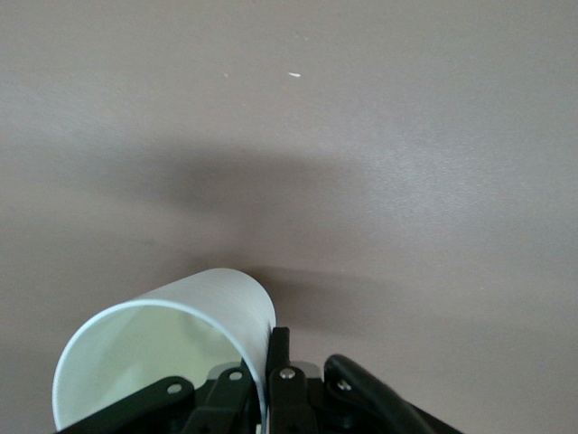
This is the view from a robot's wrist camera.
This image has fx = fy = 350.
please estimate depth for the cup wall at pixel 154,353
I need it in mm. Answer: Approximately 166 mm
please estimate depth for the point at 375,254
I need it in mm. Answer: Approximately 202 mm
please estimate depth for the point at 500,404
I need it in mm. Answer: Approximately 206 mm
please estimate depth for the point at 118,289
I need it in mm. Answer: Approximately 218 mm
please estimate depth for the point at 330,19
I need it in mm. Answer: Approximately 190 mm
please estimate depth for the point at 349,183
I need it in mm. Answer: Approximately 199 mm
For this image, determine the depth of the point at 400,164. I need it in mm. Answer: Approximately 195 mm
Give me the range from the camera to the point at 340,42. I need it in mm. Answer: Approximately 191 mm
